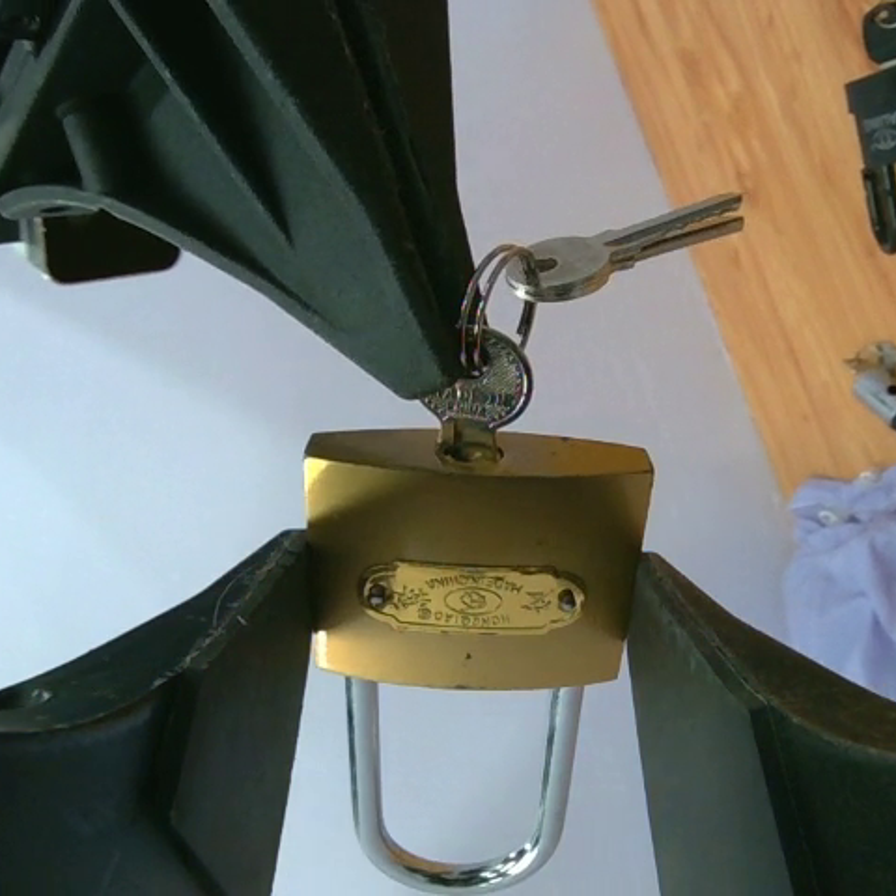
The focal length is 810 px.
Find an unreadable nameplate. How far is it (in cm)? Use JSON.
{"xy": [417, 596], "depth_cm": 13.4}
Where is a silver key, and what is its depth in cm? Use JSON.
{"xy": [577, 260], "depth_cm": 13.3}
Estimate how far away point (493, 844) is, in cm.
68.1
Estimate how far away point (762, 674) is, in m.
0.087
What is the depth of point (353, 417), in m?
0.751
